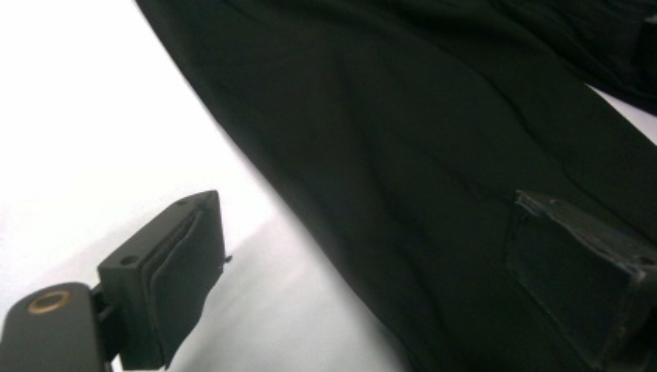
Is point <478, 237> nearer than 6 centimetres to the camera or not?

no

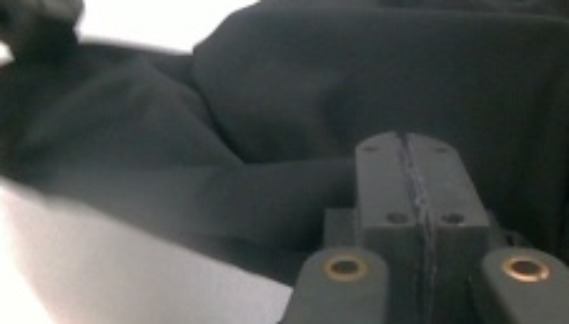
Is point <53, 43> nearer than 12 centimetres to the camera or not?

no

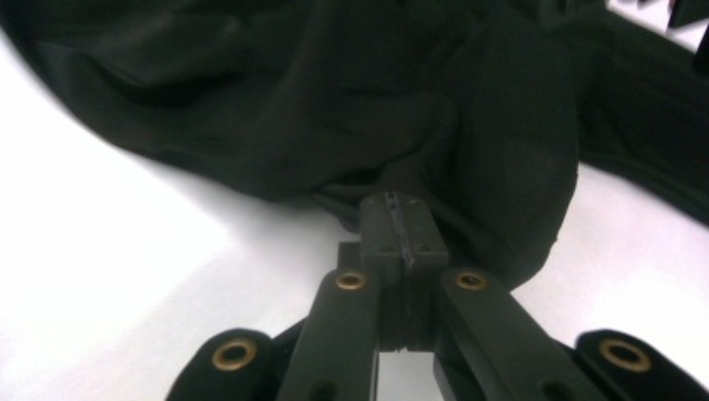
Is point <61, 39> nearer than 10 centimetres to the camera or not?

no

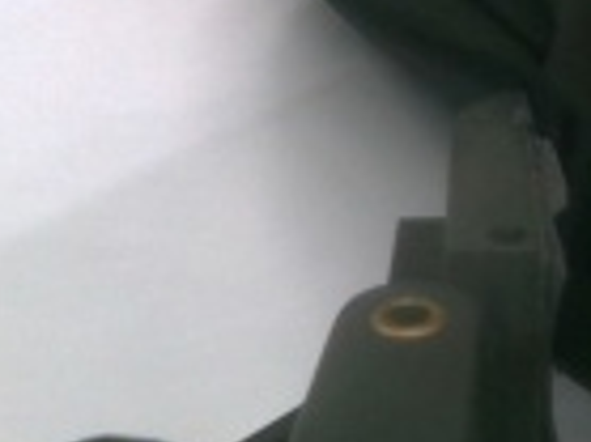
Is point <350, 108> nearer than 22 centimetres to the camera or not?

yes

